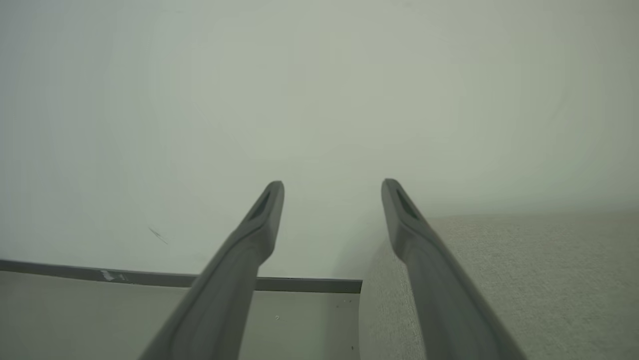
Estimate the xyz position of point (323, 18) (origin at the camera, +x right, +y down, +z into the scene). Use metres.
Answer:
(0.004, -0.202, 0.313)

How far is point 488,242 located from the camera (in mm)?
257

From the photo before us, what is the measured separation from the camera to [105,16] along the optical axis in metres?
0.331

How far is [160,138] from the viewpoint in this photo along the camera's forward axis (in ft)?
1.378

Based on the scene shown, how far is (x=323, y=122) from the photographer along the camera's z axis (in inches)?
15.08

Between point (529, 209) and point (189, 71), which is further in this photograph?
point (529, 209)

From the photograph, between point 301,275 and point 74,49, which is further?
point 301,275

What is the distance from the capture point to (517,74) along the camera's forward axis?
32.5 cm

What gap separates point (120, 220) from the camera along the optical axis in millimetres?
524

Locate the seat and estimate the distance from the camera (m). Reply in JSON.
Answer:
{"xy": [524, 279], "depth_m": 0.208}

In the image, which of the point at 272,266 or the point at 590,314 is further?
the point at 272,266

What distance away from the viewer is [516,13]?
11.42 inches

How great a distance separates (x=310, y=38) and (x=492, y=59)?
0.240 meters

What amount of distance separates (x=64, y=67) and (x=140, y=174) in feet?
0.658

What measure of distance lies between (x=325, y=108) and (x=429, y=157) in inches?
7.17

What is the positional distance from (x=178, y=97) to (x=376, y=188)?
0.354 m

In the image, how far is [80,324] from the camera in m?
0.525

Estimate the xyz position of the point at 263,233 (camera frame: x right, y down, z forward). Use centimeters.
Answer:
(-1.9, 1.8, 8.2)
